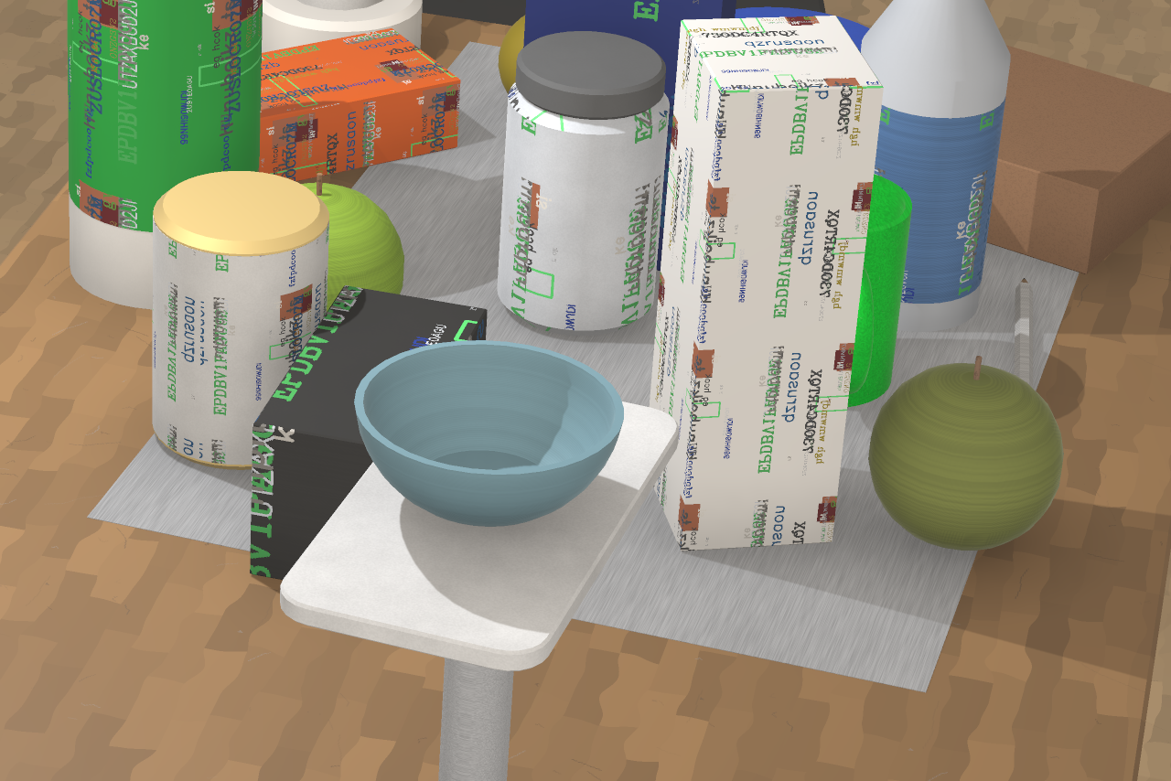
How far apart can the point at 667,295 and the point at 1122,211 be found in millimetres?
350

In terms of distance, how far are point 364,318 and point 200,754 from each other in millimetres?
236

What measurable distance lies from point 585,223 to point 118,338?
0.716 feet

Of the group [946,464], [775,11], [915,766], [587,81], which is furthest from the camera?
[775,11]

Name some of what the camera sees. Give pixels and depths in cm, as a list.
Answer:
- box [762,276]: 143.2 cm
- bowl [488,429]: 125.3 cm

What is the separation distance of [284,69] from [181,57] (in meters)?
0.210

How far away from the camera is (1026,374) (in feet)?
5.340

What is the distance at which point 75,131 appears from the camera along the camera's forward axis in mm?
1627

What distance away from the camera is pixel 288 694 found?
138.2cm

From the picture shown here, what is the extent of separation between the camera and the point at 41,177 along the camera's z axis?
3.705 meters

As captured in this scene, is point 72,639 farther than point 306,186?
No

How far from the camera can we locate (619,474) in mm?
1249

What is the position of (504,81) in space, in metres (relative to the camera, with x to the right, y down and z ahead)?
(-0.042, -0.159, 1.839)

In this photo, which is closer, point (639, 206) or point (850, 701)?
point (850, 701)

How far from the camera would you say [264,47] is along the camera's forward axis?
1.881 metres

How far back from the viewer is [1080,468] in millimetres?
1572

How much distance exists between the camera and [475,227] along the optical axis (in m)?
1.740

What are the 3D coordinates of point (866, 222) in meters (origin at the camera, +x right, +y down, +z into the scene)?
(0.113, -0.067, 1.430)
